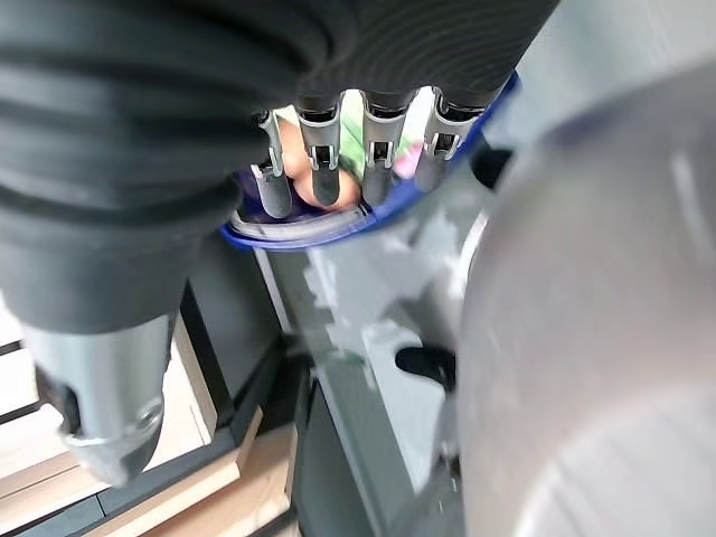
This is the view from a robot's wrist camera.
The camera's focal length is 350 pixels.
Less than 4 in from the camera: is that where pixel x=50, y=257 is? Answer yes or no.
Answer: Yes
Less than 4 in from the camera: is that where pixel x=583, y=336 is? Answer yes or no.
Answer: No
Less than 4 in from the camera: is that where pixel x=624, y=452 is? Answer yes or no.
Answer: No
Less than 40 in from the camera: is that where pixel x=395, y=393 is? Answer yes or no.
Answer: Yes
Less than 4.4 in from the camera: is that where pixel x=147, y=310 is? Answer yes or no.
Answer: Yes
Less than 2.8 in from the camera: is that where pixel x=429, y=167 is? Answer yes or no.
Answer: No
